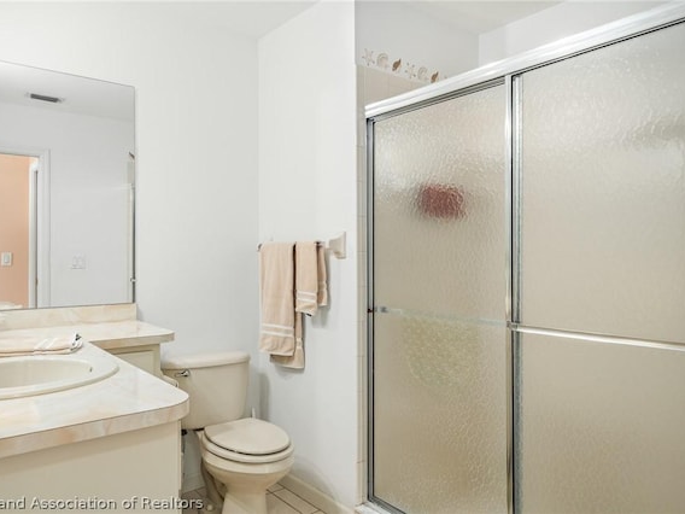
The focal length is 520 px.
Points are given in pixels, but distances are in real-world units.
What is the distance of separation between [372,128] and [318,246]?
0.59 meters

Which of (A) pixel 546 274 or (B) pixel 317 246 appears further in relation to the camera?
(B) pixel 317 246

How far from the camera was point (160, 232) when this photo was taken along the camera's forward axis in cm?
257

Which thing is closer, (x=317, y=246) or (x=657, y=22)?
(x=657, y=22)

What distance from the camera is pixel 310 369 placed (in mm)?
2579

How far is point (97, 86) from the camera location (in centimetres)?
239

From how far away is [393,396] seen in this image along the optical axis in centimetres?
222

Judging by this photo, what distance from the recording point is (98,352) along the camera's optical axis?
63.6 inches

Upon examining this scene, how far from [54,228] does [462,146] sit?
70.4 inches

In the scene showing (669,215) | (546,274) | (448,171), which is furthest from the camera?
(448,171)

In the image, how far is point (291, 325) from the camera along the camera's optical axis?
2.54 meters

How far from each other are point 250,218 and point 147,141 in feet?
2.19

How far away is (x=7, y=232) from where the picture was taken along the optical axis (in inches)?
85.4

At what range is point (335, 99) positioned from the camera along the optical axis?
241cm

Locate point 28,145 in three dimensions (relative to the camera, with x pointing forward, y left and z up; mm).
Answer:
(2223, 1365, 485)

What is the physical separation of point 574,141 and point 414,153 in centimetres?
69

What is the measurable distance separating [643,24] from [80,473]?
174cm

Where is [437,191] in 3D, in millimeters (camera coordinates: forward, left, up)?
(2031, -370, 257)

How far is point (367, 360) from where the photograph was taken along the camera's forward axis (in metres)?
2.33

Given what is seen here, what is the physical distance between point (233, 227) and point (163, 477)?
188 cm

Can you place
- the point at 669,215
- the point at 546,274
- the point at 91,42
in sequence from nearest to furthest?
1. the point at 669,215
2. the point at 546,274
3. the point at 91,42

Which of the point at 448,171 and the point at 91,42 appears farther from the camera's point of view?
the point at 91,42

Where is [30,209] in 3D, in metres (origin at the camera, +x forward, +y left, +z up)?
(2.21, 1.35, 0.21)
